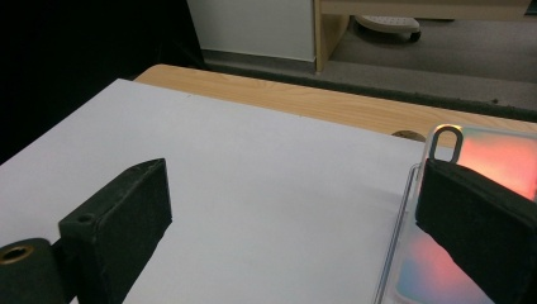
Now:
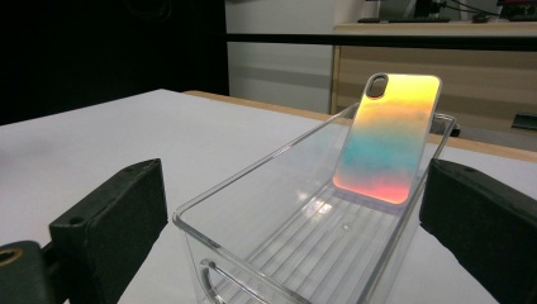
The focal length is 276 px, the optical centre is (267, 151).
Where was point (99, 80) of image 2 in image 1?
[29, 46]
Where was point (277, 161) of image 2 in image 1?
out of view
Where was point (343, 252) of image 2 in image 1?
out of view
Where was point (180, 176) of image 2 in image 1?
[200, 289]
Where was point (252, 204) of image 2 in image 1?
out of view
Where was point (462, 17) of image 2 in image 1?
out of view
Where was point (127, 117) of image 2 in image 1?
[93, 155]
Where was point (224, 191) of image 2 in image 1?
out of view
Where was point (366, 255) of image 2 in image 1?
out of view
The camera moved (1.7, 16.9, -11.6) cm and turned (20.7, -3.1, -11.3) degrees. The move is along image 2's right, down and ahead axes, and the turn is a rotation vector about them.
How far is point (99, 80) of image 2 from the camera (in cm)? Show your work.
Same point in image 1: (29, 46)
Lens distortion: small
Without the rotation = (29, 46) rotated by (-20.7, 3.1, 11.3) degrees = (86, 115)
Parallax in y = 115 − 80 = 35 px
Pixels from centre = 115 − 151 = -36 px
Depth = (focal length × move down − pixels from centre × move ahead) / parallax = (276 × 16.9 − (-36) × (-11.6)) / 35 = (4664.4 − 417.6) / 35 = 4246.8 / 35 = 121.3 cm
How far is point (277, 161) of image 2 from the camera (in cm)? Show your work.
Same point in image 1: out of view, so can't triangulate
Depth ≈ 20.7 cm
